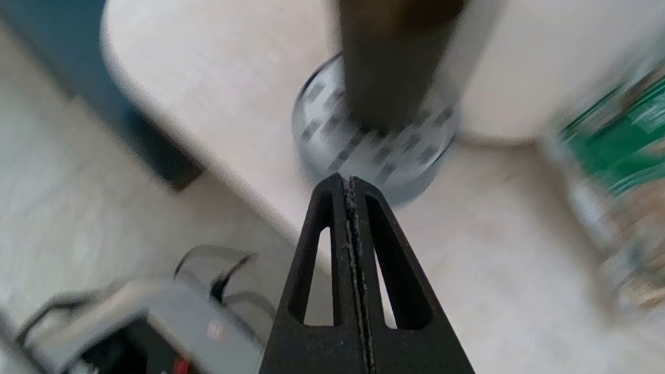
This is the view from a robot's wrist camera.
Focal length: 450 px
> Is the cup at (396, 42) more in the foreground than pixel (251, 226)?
yes
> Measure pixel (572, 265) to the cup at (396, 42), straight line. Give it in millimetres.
About 216 mm apart.
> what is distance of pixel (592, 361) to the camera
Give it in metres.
0.304 m or so.
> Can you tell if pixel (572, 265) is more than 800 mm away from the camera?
no
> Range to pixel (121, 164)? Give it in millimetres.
The camera is 1206 mm from pixel (121, 164).
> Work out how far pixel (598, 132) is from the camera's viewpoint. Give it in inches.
The camera is 12.6 in from pixel (598, 132).
